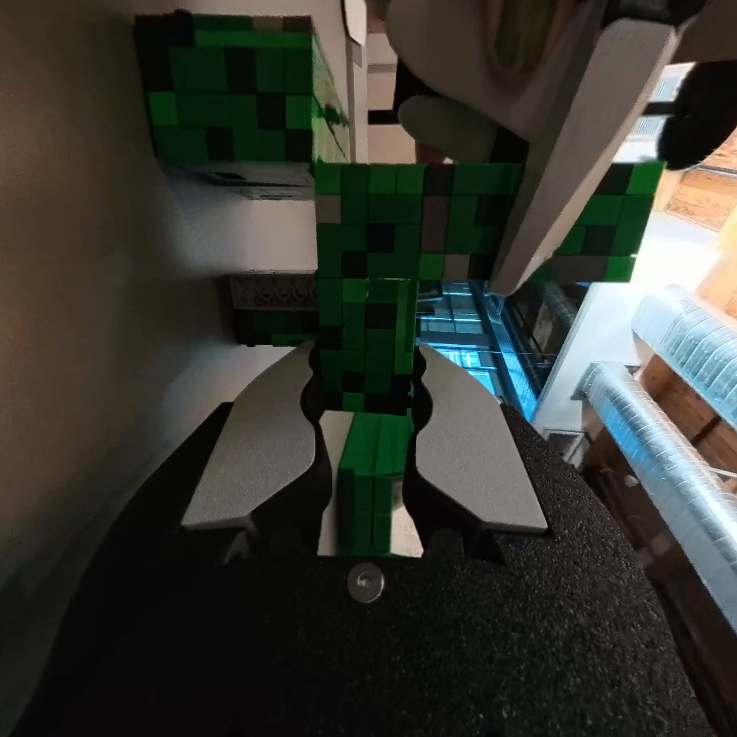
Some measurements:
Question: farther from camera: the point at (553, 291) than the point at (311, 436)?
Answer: yes

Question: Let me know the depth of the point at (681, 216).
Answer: 303.3 cm

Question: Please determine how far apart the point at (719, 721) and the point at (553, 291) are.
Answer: 417.1 cm

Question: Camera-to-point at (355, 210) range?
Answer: 9.0 cm

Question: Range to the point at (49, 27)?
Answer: 6.6 cm

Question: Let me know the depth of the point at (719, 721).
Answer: 227.6 cm

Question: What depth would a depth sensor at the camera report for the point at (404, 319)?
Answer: 10.1 cm

